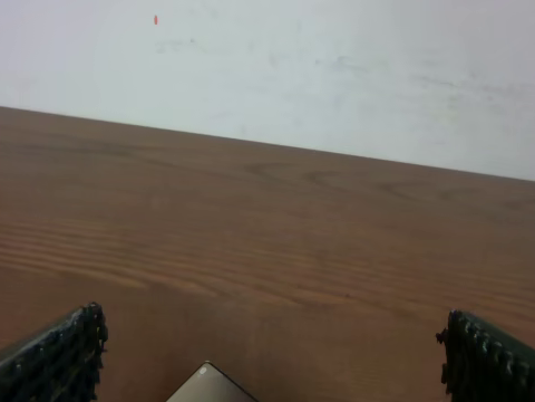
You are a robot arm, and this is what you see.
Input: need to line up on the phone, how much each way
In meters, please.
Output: 0.043 m to the left and 0.139 m down, then it's aligned.
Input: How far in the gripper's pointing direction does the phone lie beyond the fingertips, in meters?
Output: Estimated 0.090 m.
